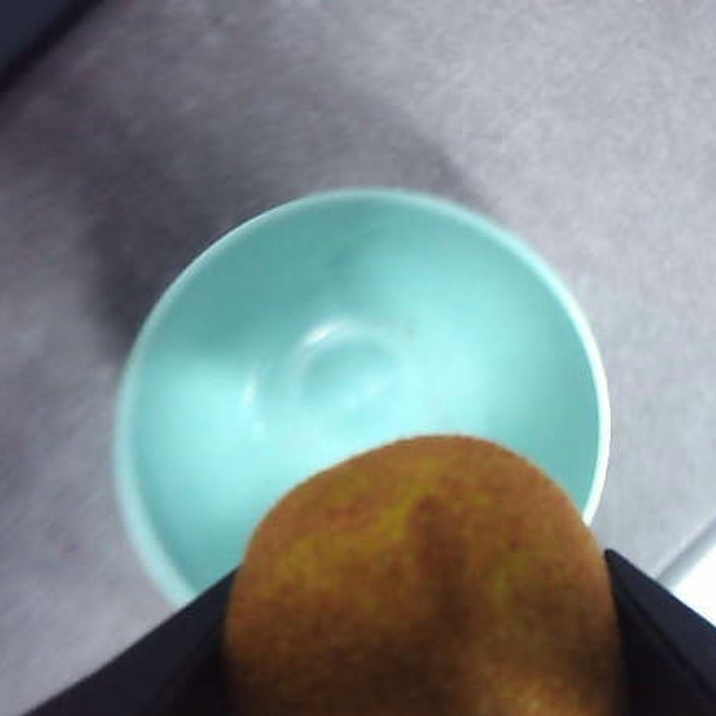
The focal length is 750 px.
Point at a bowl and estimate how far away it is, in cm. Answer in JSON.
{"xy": [359, 320], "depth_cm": 23.3}
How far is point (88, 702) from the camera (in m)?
0.080
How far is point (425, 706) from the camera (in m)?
0.081
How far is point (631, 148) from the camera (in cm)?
24.4
